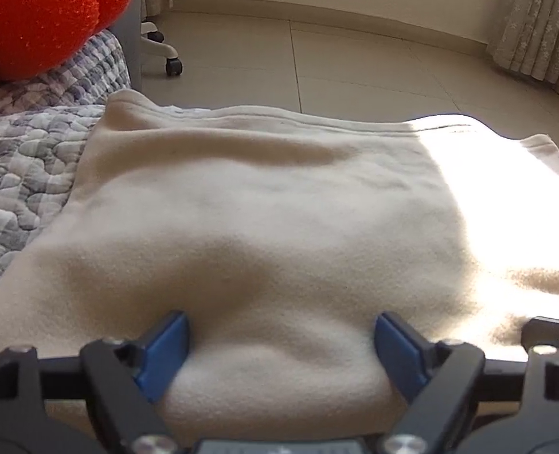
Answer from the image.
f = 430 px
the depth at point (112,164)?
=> 22.2 centimetres
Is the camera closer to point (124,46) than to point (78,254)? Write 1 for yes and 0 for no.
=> 0
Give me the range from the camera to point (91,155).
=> 22.7 centimetres
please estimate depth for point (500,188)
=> 24.4 centimetres
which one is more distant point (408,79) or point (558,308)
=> point (408,79)
